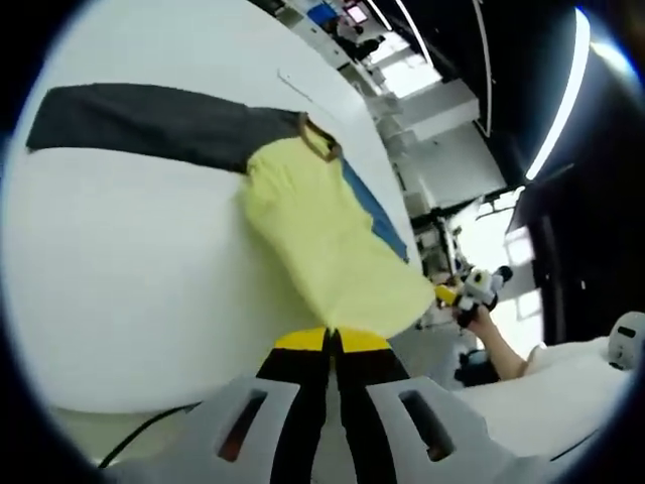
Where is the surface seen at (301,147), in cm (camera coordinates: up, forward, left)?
(16.5, 37.1, 5.4)

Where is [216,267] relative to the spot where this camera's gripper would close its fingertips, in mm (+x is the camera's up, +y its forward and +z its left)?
(21, 61, 109)

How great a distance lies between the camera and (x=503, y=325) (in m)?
3.191

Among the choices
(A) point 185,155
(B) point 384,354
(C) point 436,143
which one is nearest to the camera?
(B) point 384,354

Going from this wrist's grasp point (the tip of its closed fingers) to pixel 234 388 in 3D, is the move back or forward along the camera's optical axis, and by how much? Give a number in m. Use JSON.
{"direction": "back", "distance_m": 0.070}

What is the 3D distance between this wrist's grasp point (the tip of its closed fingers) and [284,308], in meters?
0.130

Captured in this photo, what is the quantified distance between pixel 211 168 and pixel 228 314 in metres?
0.159

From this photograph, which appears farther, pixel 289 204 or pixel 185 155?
pixel 289 204

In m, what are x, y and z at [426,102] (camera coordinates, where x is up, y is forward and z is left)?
(2.804, 3.486, -1.997)

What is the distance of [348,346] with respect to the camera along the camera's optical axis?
90mm

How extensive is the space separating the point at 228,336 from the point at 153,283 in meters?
0.085

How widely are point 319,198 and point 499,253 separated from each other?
4.644 m

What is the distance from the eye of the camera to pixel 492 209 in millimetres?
1568

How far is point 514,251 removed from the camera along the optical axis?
3.227m

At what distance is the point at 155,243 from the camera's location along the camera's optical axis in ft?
0.456

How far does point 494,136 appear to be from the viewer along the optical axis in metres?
3.328

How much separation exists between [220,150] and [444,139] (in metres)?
5.372

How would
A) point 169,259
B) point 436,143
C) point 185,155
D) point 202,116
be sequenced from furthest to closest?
point 436,143 > point 202,116 > point 185,155 > point 169,259

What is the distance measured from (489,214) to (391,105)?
5.534 feet

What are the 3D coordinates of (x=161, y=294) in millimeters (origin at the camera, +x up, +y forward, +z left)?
(-48, 132, 141)

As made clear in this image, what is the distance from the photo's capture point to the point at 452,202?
413.2 cm

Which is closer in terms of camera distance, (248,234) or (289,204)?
(248,234)

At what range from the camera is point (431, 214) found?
104.5 centimetres

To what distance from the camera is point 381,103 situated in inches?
86.20

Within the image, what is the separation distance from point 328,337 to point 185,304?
0.132 meters

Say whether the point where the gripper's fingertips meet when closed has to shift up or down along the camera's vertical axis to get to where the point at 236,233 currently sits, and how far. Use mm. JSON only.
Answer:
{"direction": "up", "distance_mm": 54}

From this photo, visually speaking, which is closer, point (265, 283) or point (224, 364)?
point (224, 364)
